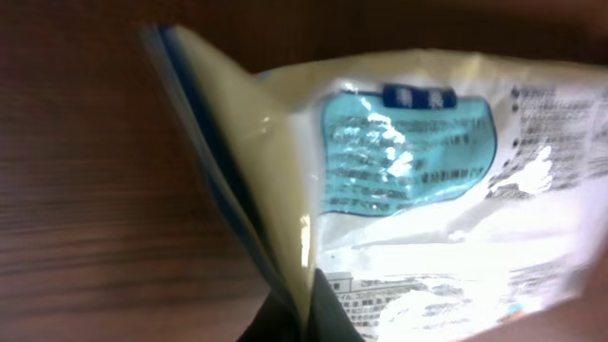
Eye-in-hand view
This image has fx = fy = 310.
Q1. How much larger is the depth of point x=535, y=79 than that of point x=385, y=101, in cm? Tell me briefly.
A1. Roughly 2.2 cm.

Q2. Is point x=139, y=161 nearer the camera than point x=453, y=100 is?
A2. Yes

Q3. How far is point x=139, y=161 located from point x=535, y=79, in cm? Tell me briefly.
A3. It's about 16.6 cm.

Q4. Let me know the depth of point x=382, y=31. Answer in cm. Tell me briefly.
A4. Its depth is about 11.0 cm.

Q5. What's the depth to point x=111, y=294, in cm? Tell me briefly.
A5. Estimated at 11.3 cm.

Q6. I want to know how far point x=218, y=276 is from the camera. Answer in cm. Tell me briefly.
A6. Point x=218, y=276 sits about 12.5 cm away.

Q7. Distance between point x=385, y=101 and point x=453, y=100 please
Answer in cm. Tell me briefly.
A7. I'd say 3.3 cm.

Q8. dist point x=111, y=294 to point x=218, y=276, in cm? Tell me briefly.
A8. 3.9 cm

